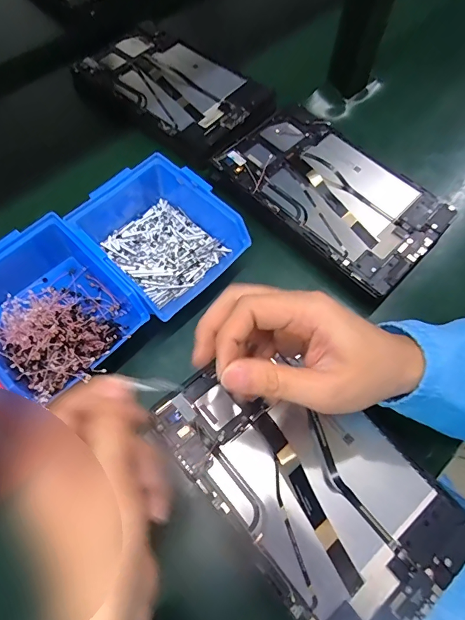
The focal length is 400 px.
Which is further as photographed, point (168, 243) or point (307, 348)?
point (168, 243)

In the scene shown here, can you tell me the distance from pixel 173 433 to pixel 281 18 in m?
0.879

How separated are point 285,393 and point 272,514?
0.434 feet

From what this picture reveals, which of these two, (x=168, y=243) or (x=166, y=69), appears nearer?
(x=168, y=243)

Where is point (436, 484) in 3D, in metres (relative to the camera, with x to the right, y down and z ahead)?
(0.166, 0.142, 0.327)

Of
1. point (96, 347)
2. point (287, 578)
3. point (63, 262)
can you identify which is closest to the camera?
point (287, 578)

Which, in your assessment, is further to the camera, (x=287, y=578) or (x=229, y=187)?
(x=229, y=187)

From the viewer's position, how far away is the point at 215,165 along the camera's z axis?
1.507 feet

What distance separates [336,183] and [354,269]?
4.42 inches

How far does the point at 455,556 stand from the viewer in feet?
0.997

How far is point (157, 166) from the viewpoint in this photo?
1.366ft

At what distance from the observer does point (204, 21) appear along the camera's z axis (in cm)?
95.7

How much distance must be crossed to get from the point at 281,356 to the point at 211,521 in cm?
18.6

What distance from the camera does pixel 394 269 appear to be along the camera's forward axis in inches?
16.05

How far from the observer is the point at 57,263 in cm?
41.6

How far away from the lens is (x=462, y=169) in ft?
1.636

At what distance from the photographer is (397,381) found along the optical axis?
0.855ft

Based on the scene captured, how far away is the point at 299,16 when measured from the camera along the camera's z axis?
793 millimetres

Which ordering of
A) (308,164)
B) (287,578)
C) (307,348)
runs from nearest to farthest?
(307,348)
(287,578)
(308,164)

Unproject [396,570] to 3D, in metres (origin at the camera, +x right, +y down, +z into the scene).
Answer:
(0.122, 0.194, 0.301)

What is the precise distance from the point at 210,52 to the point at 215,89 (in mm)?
584

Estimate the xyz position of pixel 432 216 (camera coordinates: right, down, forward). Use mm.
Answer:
(216, -102, 437)

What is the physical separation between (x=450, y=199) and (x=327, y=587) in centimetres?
42.0
